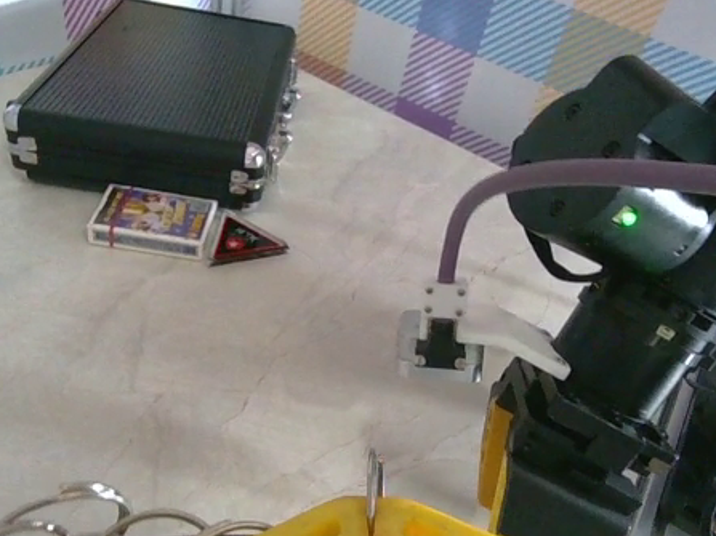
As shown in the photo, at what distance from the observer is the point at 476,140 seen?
2.689 feet

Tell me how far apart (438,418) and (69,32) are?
25.02 inches

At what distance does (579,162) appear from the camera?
0.673 feet

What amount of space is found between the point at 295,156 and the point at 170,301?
9.73 inches

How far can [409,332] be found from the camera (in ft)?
0.94

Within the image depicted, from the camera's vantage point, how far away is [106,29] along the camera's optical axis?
2.101 ft

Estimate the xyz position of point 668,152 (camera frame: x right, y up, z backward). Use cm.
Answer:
(10.6, 3.9, -21.4)

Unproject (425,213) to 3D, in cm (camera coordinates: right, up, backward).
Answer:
(6.6, 5.3, -61.9)

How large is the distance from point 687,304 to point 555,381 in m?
0.06

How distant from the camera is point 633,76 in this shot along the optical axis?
21.8 cm

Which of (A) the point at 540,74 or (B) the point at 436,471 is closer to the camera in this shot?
(B) the point at 436,471

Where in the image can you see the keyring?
(375,474)

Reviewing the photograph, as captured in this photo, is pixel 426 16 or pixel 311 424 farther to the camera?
pixel 426 16

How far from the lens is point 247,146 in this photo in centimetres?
51.4

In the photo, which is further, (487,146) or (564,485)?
(487,146)

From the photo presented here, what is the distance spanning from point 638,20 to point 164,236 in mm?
525

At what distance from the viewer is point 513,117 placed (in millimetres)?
778

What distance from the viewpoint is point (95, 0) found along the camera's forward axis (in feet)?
2.50
